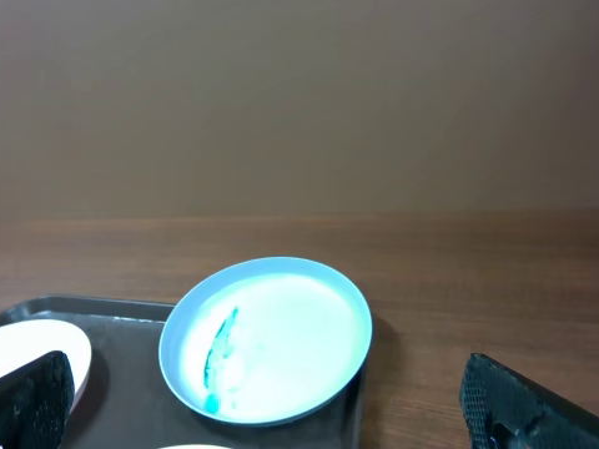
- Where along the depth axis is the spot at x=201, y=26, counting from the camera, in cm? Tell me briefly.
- About 53 cm.
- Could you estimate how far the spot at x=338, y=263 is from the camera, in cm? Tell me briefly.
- Maybe 50 cm.
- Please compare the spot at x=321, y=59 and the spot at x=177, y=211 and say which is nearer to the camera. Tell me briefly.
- The spot at x=321, y=59 is in front.
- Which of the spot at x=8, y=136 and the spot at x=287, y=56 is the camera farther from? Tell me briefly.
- The spot at x=8, y=136, it's more distant.
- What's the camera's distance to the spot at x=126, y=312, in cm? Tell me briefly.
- Depth: 43 cm.
